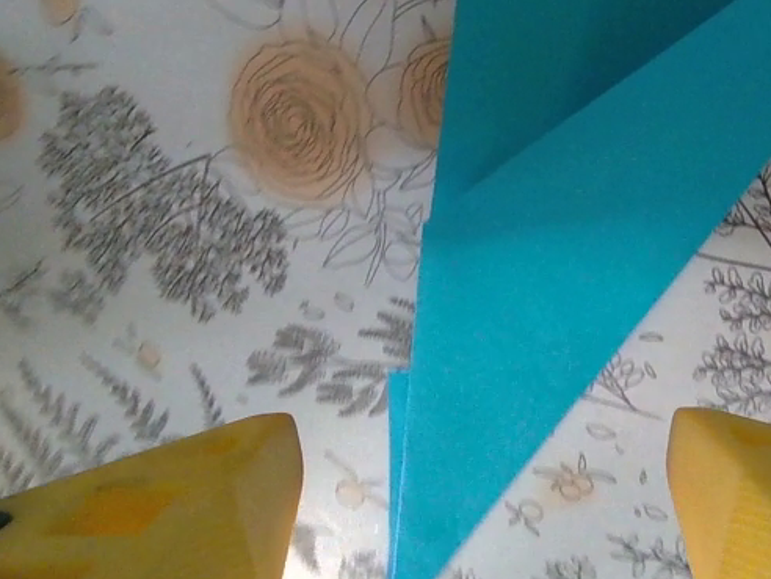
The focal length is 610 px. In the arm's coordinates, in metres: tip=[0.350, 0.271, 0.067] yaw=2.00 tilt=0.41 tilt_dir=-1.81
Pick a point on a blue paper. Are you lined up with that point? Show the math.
Blue paper: at (547, 258)
Going straight down, the gripper lands at: (544, 341)
Offset right in the image ≈ 0.001 m
Offset up in the image ≈ 0.019 m
Image right, in the arm's axes = (cos(yaw), sin(yaw)) = (cos(2.00), sin(2.00)) = (-0.416, 0.909)
Image up, in the arm's axes = (-sin(yaw), cos(yaw)) = (-0.909, -0.416)
Move = offset right × image right + offset up × image up = 0.001 × (-0.416, 0.909) + 0.019 × (-0.909, -0.416) = (-0.018, -0.007) m
Goal = tip + move = (0.350, 0.271) + (-0.018, -0.007) = (0.332, 0.264) m
Distance to move = √((-0.018)² + (-0.007)²) = 0.019 m
Lined up (within 0.02 m)? 0.019 < 0.02, so yes
